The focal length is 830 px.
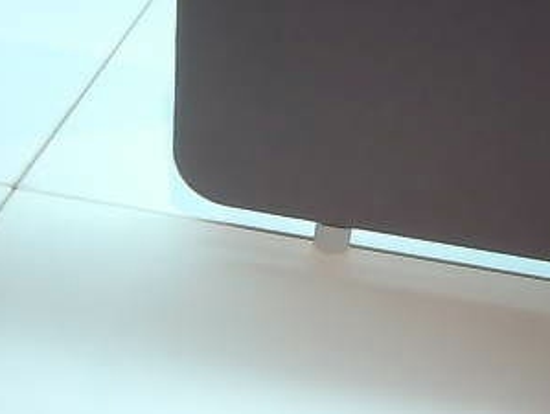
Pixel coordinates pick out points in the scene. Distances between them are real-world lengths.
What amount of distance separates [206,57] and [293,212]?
0.357 feet

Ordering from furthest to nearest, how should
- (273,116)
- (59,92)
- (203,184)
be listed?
(59,92) → (203,184) → (273,116)

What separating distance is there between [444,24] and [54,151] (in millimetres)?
290

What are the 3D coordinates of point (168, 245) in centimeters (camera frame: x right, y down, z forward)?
(-6.4, 2.4, 51.4)

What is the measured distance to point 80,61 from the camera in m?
0.695

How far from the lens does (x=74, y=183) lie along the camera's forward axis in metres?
0.557

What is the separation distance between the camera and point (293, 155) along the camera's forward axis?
1.592 ft

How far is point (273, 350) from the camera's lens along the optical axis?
0.448m

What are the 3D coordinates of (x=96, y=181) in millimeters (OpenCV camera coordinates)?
(-115, -16, 561)

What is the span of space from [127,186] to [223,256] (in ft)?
0.300

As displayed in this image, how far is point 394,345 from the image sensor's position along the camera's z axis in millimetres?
461

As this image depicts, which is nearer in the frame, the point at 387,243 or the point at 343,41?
the point at 343,41

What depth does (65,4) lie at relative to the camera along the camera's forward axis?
0.784 m

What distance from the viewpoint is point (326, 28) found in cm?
43.7

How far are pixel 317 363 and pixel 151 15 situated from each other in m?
0.449

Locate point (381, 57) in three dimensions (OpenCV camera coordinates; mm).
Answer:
(57, -79, 442)

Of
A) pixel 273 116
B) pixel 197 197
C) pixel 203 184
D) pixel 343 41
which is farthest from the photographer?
pixel 197 197

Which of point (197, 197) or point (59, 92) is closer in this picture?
point (197, 197)

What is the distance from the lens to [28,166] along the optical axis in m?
0.568

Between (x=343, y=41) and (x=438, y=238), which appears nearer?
(x=343, y=41)

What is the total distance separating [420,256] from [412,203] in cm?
5.2

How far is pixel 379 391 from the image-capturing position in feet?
1.413

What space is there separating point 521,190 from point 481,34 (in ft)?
0.330
